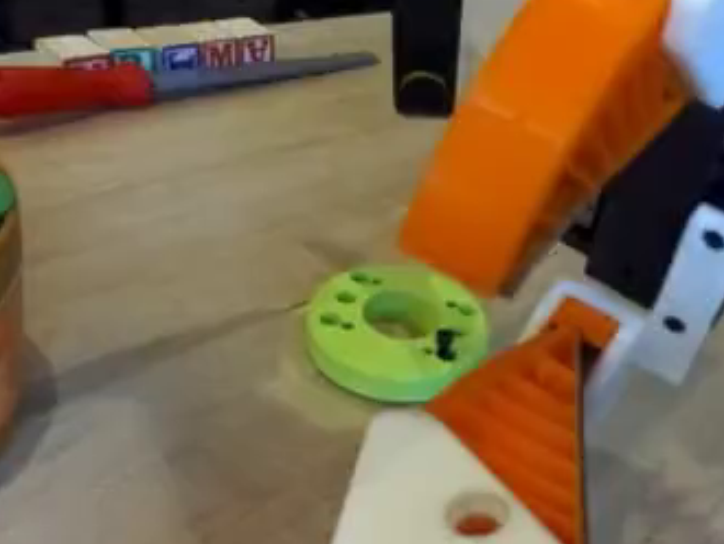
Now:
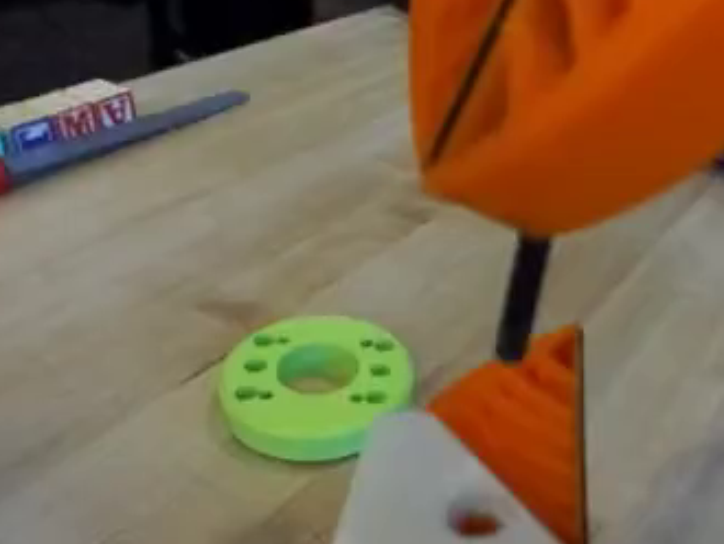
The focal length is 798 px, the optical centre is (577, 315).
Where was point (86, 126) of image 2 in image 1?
[228, 58]
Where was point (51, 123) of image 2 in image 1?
[198, 50]
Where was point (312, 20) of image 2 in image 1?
hidden
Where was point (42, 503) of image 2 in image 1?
[140, 395]
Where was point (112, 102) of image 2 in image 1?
[256, 41]
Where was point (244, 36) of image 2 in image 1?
[364, 7]
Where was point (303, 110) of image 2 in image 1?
hidden
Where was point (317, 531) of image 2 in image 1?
hidden
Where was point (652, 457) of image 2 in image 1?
[714, 475]
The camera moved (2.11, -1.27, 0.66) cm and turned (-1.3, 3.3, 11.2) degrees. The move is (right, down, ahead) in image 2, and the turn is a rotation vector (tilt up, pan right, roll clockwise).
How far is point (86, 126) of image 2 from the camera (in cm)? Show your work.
In image 1: (228, 58)
Lens distortion: small
Corrected for the turn = (228, 58) rotated by (1.3, -3.3, -11.2) degrees = (122, 110)
Parallax in x = 122 - 86 = 36 px
Pixels from centre = 122 - 577 = -455 px
Depth = (focal length × move right - pixels from centre × move ahead) / parallax = (798 × 2.11 - (-455) × 0.66) / 36 = (1683.78 - (-300.3)) / 36 = 1984.08 / 36 = 55.1 cm
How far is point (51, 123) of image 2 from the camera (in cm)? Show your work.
In image 1: (198, 50)
Lens distortion: small
Corrected for the turn = (198, 50) rotated by (1.3, -3.3, -11.2) degrees = (89, 108)
Parallax in x = 89 - 51 = 38 px
Pixels from centre = 89 - 577 = -488 px
Depth = (focal length × move right - pixels from centre × move ahead) / parallax = (798 × 2.11 - (-488) × 0.66) / 38 = (1683.78 - (-322.08)) / 38 = 2005.86 / 38 = 52.8 cm
